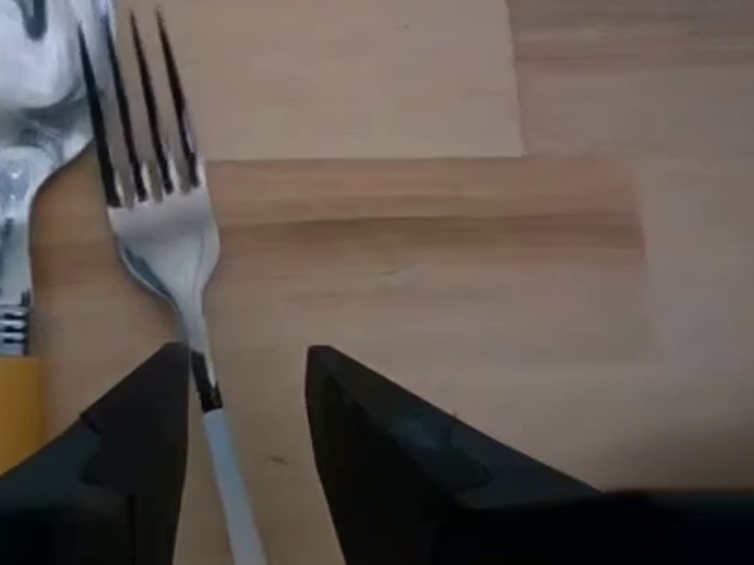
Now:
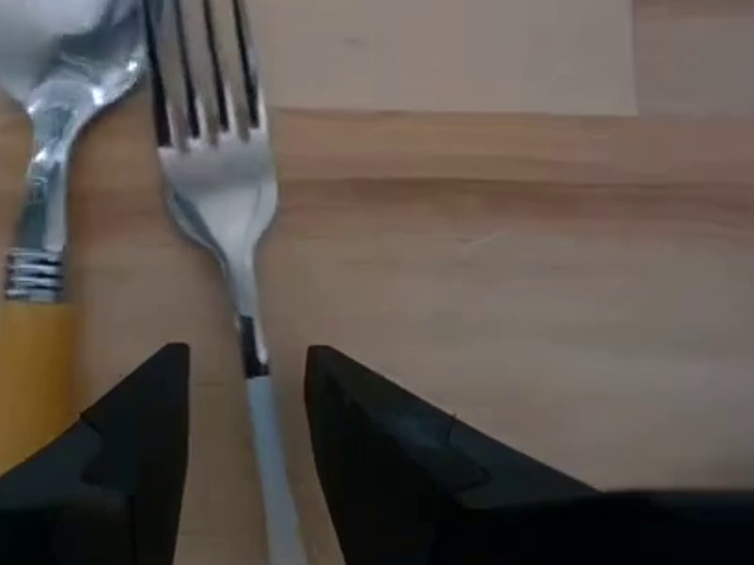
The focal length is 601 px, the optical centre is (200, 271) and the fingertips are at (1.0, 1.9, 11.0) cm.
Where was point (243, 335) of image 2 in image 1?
[196, 372]
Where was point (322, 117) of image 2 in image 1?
[255, 168]
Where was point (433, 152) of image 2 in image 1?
[354, 195]
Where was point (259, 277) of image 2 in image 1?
[208, 318]
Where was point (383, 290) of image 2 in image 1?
[320, 322]
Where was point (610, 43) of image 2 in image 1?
[500, 95]
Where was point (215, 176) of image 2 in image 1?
[161, 229]
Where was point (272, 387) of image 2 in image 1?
[227, 418]
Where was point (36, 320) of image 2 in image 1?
[4, 373]
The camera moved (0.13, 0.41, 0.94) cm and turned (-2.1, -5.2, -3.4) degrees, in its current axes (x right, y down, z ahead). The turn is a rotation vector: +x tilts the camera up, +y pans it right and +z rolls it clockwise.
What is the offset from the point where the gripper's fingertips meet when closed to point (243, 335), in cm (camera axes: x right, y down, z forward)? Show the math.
In image 1: (196, 372)
Lens distortion: small
With the camera's turn undone = (196, 372) rotated by (2.1, 5.2, 3.4) degrees = (245, 351)
Disparity in y = 351 - 335 = 16 px
Pixels from centre = 351 - 271 = 80 px
Depth = (focal length * move down - pixels from centre * move ahead) / disparity = (601 * 0.41 - 80 * 0.94) / 16 = (246.41 - 75.2) / 16 = 171.21 / 16 = 10.7 cm
Right of the camera = (x - centre x) * depth / focal length = (243 - 200) * 10.7 / 601 = 0.8 cm
Down from the camera = (y - centre y) * depth / focal length = (335 - 271) * 10.7 / 601 = 1.1 cm
Offset = (right, down, depth) - fingertips = (0.8, 1.1, 10.7) - (1.0, 1.9, 11.0) = (-0.2, -0.8, -0.3) cm
Would the fingertips close on that exact spot? yes
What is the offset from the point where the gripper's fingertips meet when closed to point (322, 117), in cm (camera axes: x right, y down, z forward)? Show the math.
In image 1: (255, 168)
Lens distortion: small
With the camera's turn undone = (255, 168) rotated by (2.1, 5.2, 3.4) degrees = (318, 149)
Disparity in y = 149 - 117 = 32 px
Pixels from centre = 149 - 271 = -122 px
Depth = (focal length * move down - pixels from centre * move ahead) / disparity = (601 * 0.41 - (-122) * 0.94) / 32 = (246.41 - (-114.68)) / 32 = 361.09 / 32 = 11.3 cm
Right of the camera = (x - centre x) * depth / focal length = (322 - 200) * 11.3 / 601 = 2.3 cm
Down from the camera = (y - centre y) * depth / focal length = (117 - 271) * 11.3 / 601 = -2.9 cm
Offset = (right, down, depth) - fingertips = (2.3, -2.9, 11.3) - (1.0, 1.9, 11.0) = (1.3, -4.8, 0.3) cm
Would the fingertips close on that exact spot? no
